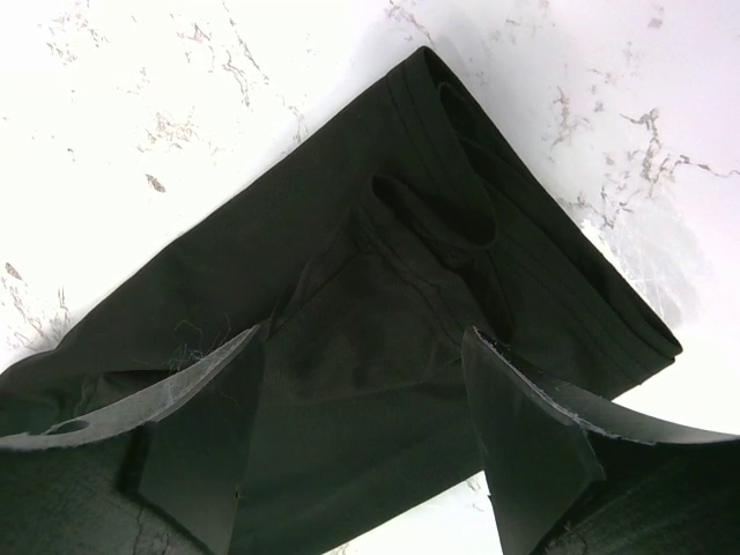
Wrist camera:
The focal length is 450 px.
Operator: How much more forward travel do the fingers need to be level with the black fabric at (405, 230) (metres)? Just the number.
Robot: 0.042
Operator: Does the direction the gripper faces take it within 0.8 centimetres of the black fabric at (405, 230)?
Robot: no
